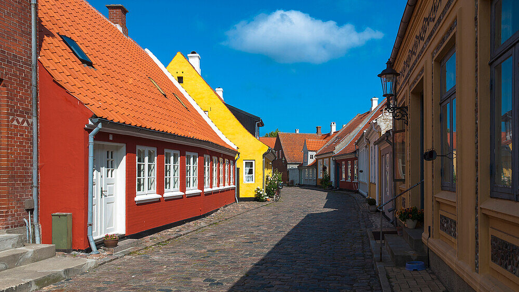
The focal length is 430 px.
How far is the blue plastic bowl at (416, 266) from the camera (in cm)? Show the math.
Endpoints: (405, 265), (425, 265)
Actual span: about 32.1 cm
Span in the image = 425 - 405 = 20 px
Distance from the camera = focal length * actual span / span in the image = 430 * 32.1 / 20 = 690.1 cm
